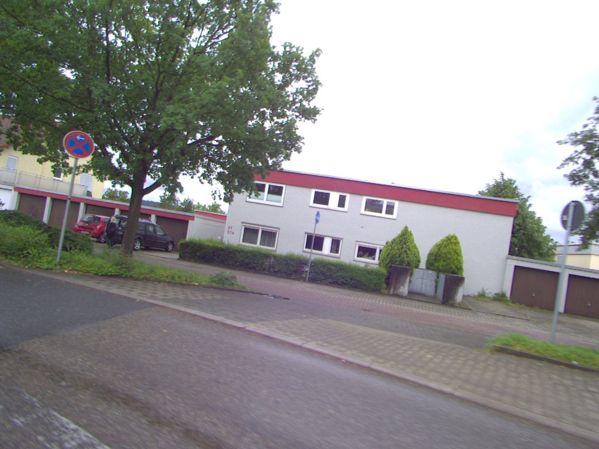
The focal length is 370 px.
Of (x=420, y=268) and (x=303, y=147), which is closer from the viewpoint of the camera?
(x=303, y=147)

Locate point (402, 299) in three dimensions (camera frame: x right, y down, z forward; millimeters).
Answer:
(4527, 3180, 15840)

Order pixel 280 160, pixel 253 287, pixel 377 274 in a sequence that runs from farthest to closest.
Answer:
pixel 377 274 → pixel 253 287 → pixel 280 160

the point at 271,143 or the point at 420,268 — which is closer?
the point at 271,143

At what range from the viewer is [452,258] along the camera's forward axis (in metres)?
17.5

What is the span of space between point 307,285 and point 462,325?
674 cm

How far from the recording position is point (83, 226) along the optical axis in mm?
21058

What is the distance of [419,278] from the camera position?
1824 cm

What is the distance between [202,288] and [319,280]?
776 cm

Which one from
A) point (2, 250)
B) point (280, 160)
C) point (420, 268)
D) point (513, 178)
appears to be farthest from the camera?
point (513, 178)

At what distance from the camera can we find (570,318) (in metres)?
16.9

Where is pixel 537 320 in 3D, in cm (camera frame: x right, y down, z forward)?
(1002, 390, 1485)

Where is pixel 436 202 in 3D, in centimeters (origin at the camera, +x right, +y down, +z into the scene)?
(788, -122, 2073)

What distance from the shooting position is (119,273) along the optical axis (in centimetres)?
919

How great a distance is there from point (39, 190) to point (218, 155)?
1922 cm

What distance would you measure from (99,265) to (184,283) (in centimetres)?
219

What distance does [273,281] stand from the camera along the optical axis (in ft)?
53.5

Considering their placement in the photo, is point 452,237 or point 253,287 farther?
point 452,237

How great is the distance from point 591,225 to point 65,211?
29.5 metres

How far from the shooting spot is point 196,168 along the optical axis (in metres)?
15.4

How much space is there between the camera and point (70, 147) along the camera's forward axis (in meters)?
8.65

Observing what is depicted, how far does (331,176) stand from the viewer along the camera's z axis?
2222cm

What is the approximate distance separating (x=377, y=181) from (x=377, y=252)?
400 centimetres
